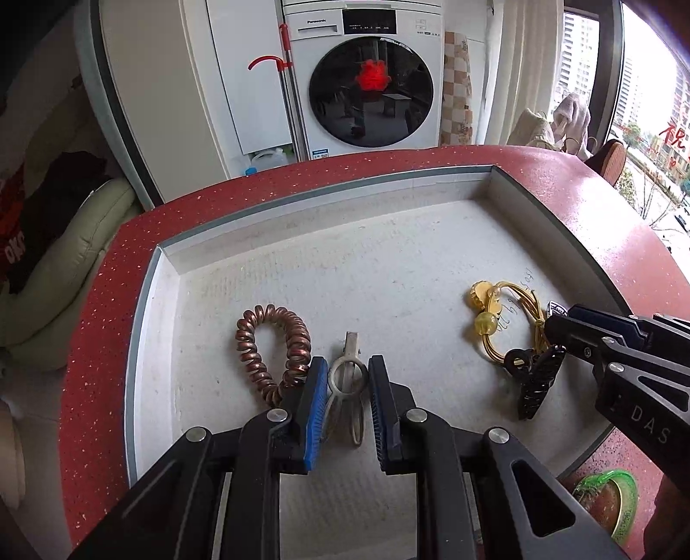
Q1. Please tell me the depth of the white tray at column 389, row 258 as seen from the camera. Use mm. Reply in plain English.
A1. The estimated depth of the white tray at column 389, row 258 from the camera is 178 mm.

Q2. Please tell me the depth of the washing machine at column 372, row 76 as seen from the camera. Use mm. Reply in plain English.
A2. The estimated depth of the washing machine at column 372, row 76 from the camera is 804 mm.

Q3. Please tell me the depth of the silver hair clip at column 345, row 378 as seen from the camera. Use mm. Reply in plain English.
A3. The estimated depth of the silver hair clip at column 345, row 378 from the camera is 125 mm.

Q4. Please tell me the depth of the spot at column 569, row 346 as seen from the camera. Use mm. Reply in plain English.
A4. The estimated depth of the spot at column 569, row 346 from the camera is 98 mm.

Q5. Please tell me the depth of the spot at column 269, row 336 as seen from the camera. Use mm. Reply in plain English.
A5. The estimated depth of the spot at column 269, row 336 from the camera is 148 mm.

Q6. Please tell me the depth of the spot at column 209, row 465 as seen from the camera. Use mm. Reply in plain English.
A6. The estimated depth of the spot at column 209, row 465 from the camera is 56 mm.

